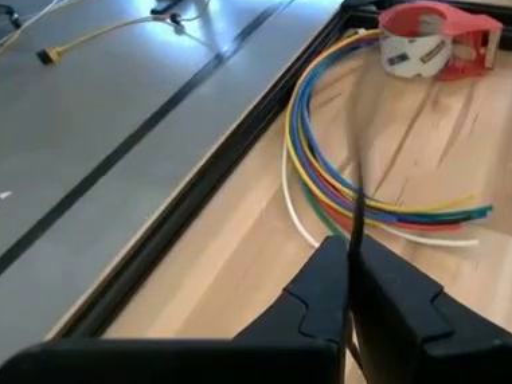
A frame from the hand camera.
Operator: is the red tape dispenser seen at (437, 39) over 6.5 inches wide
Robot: nope
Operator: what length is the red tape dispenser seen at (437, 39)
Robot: 5.0 inches
